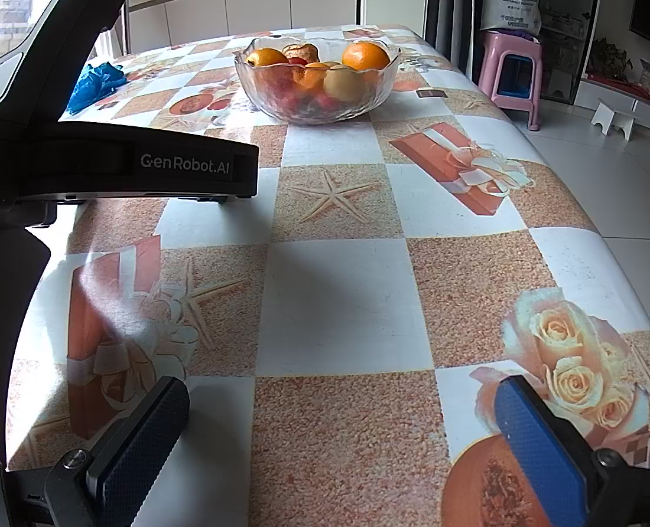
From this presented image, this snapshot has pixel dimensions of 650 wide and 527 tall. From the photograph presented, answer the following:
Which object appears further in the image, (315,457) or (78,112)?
(78,112)

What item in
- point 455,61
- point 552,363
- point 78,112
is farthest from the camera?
point 455,61

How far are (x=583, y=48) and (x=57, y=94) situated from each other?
2.433m

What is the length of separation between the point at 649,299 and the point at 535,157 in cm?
108.5

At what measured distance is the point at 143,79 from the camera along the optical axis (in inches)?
16.04

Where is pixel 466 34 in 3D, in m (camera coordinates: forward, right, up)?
(1.247, 0.591, 0.993)

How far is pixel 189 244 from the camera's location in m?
0.168

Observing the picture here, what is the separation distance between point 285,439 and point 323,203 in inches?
4.64

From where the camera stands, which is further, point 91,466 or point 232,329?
point 232,329

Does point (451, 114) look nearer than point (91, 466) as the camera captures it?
No

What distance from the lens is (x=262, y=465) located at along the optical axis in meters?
0.098

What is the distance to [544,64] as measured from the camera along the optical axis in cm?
158.7

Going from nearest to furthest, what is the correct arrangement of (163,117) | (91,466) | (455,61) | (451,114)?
(91,466) → (451,114) → (163,117) → (455,61)

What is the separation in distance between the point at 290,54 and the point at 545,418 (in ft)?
1.026

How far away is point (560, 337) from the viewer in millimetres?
119

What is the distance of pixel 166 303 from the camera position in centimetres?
14.3

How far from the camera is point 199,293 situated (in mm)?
146

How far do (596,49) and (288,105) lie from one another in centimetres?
248.9

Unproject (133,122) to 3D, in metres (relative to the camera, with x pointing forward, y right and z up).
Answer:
(0.289, -0.180, 0.133)

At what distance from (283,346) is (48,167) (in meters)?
0.097

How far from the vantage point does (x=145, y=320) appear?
13.7 centimetres

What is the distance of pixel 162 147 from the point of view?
0.315ft

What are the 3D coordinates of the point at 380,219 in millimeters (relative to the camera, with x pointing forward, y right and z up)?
(174, 27, 22)
